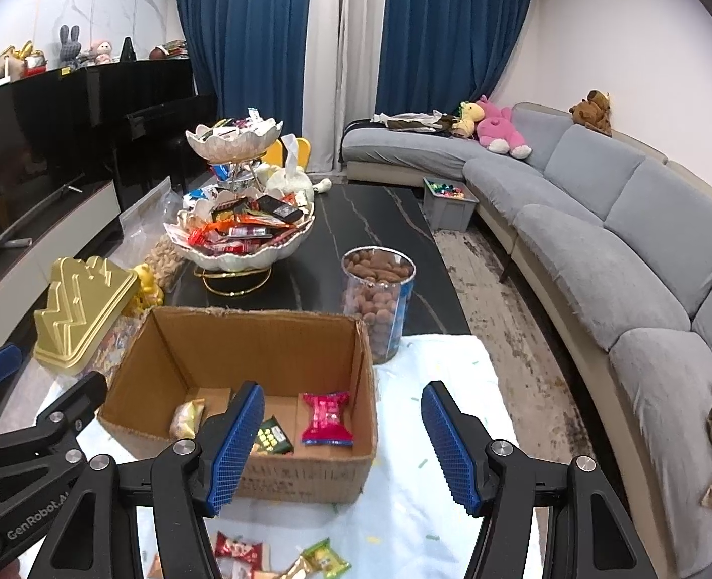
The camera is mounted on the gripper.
Q1. camera to the surface at <358, 385> distance pls
a. 19.9 cm
b. 30.2 cm
c. 13.1 cm
A1. b

Q2. depth of the surface at <580, 290>
a. 39.8 cm
b. 11.3 cm
c. 21.2 cm
d. 74.8 cm
A2. d

Q3. What's the depth of the surface at <175, 85> in this frame?
a. 298.2 cm
b. 184.2 cm
A3. b

Q4. From this vantage point, how far off is the surface at <520, 368>?
a. 55.6 cm
b. 32.2 cm
c. 96.1 cm
d. 166.2 cm
A4. c

Q5. How far is the surface at <355, 271> away from the surface at <175, 85>?
a. 179.2 cm
b. 264.4 cm
A5. b

Q6. Estimate the real-world distance between the surface at <92, 385> and the surface at <520, 368>.
a. 29.2 cm
b. 113.4 cm
c. 45.9 cm
d. 72.2 cm
A6. b

